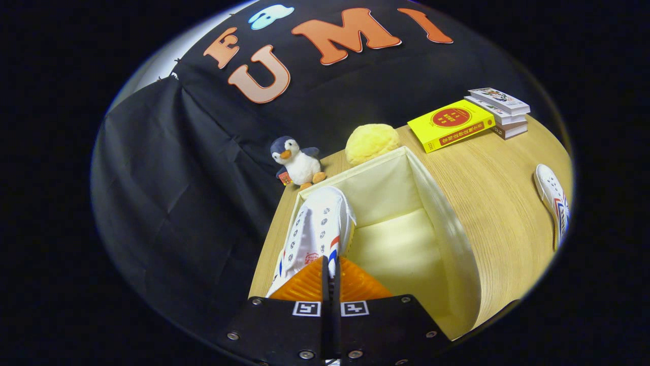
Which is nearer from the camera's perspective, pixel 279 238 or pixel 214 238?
pixel 279 238

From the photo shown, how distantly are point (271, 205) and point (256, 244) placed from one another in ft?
1.038

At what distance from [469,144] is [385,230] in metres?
0.381

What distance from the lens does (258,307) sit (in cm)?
5.7

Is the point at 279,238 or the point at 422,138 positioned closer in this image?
the point at 422,138

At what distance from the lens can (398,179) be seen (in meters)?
0.243

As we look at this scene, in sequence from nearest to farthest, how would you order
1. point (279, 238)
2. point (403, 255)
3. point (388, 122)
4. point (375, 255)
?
point (403, 255), point (375, 255), point (279, 238), point (388, 122)

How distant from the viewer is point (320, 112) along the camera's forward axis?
0.674m

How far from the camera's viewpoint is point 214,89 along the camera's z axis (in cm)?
59.6

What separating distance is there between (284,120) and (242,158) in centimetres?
38.4

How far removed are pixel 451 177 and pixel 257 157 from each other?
964mm

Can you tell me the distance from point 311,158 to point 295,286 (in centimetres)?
53.5

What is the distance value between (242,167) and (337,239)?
955mm

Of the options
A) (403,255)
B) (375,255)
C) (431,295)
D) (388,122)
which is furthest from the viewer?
(388,122)

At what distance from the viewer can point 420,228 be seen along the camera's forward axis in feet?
0.876

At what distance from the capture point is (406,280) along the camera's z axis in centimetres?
21.1

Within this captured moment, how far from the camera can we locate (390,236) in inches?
11.52

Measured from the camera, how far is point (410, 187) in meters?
0.254

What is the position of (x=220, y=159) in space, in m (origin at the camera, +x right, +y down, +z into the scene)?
(-0.653, -0.206, 0.821)

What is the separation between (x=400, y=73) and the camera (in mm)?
459

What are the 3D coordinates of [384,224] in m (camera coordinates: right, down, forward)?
(0.109, 0.081, 0.321)

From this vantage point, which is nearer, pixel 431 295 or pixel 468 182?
pixel 431 295

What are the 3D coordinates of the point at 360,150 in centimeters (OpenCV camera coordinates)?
(8.0, -11.9, 43.0)
